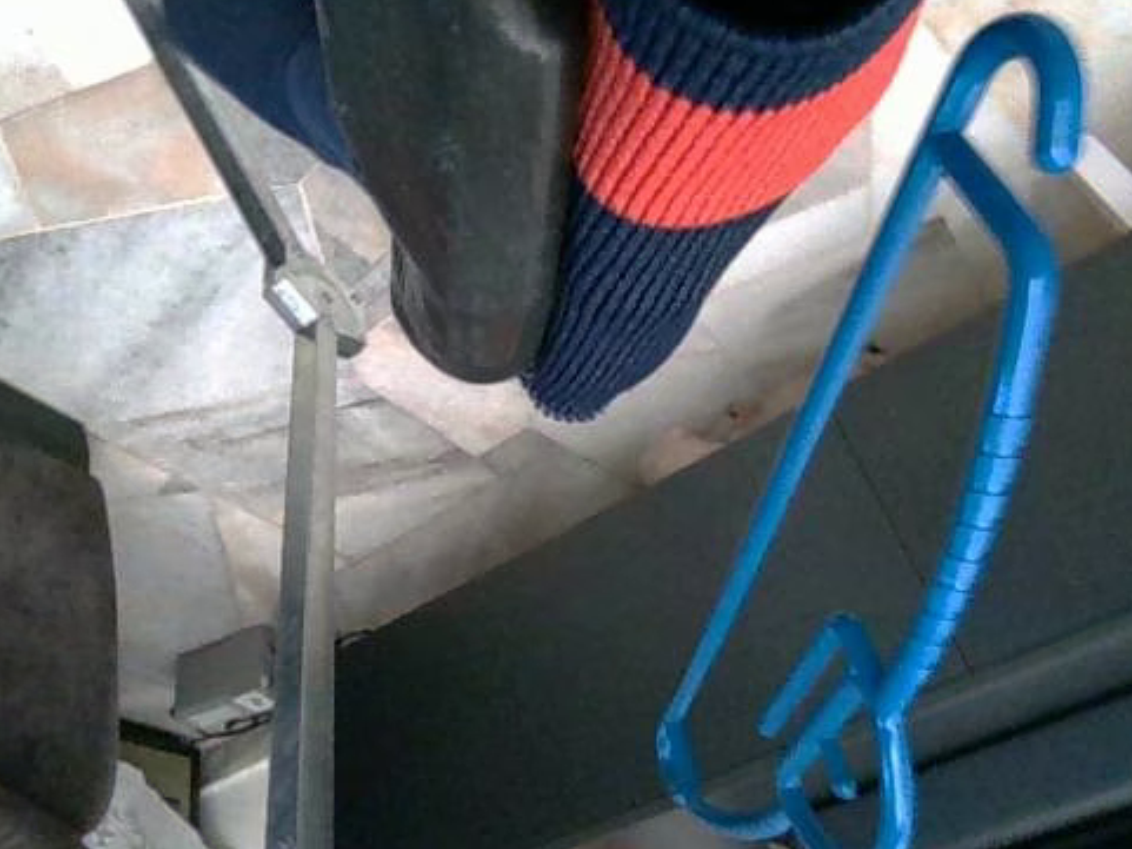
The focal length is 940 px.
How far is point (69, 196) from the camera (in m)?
0.832
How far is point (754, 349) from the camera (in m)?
1.140
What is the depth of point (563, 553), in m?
0.986
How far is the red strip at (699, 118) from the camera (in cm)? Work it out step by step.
Real size ~ 1.9 cm
Opposite edges: (585, 115), (858, 123)
Size in the image = sqrt((858 - 585)**2 + (123 - 115)**2) = 273 px
Distance = focal length * real size / size in the image = 940 * 1.9 / 273 = 6.5 cm
